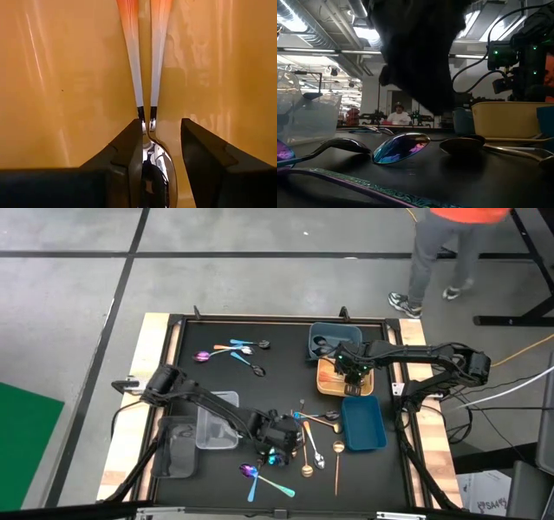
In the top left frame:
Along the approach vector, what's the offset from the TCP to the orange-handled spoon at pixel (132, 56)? The orange-handled spoon at pixel (132, 56): 0.7 inches.
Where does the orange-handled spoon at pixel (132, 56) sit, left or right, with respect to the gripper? The orange-handled spoon at pixel (132, 56)? left.
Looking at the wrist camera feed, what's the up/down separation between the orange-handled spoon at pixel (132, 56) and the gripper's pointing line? Jog 1.5 inches up.
